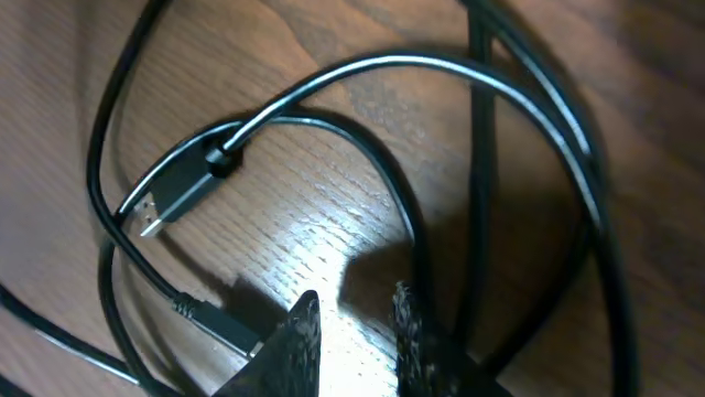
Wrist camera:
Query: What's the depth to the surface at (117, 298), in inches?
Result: about 5.3 inches
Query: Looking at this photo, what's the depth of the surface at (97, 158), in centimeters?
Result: about 13.1 centimeters
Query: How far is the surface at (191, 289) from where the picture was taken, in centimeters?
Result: about 12.4 centimeters
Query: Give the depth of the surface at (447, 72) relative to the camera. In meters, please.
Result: about 0.090 meters
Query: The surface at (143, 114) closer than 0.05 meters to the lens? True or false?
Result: false
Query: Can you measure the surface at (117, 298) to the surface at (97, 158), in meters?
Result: about 0.053 meters
